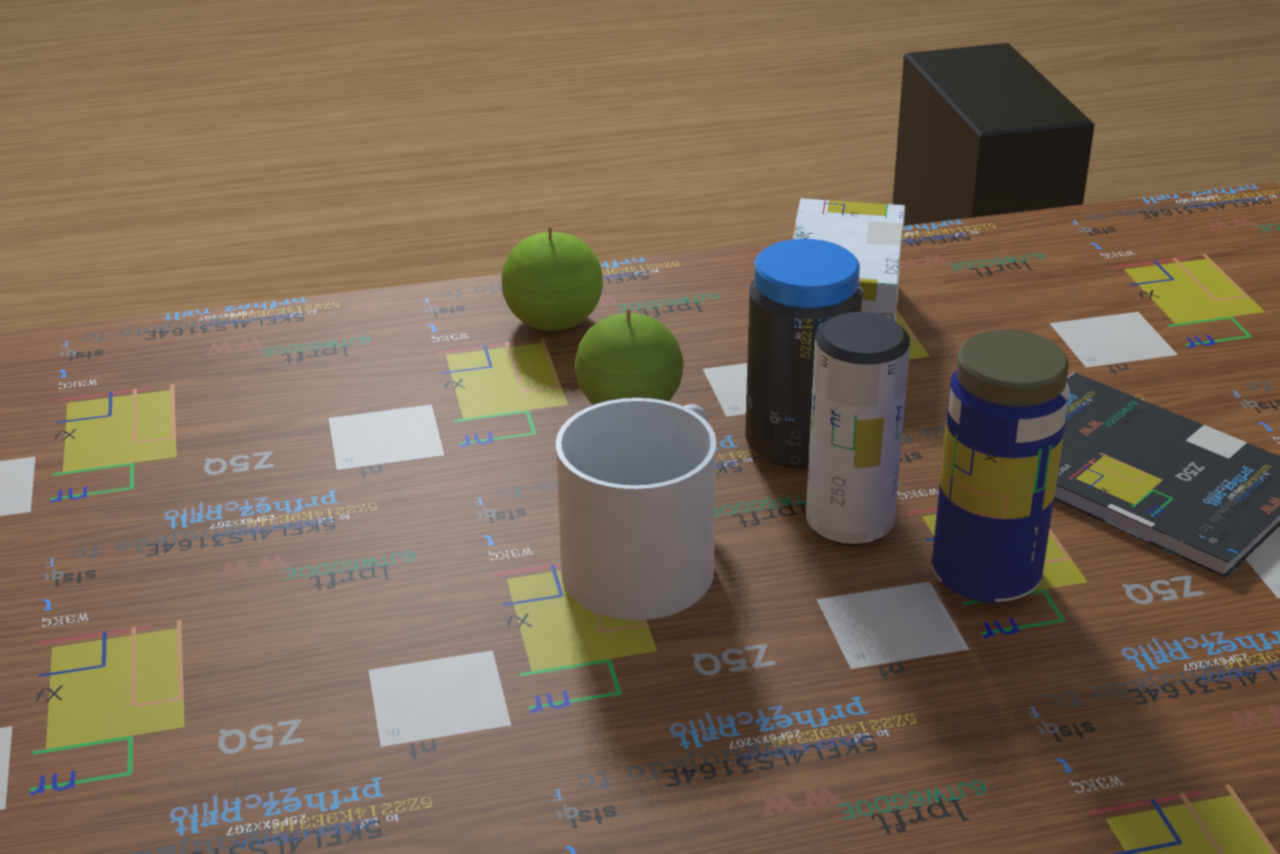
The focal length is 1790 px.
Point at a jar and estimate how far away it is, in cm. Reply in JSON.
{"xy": [1000, 464], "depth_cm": 95.7}
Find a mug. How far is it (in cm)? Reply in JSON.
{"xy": [637, 526], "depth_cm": 97.0}
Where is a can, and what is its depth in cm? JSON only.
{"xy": [856, 427], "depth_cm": 101.0}
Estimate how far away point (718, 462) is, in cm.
113.4
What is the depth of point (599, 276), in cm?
125.2
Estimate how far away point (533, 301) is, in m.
1.233
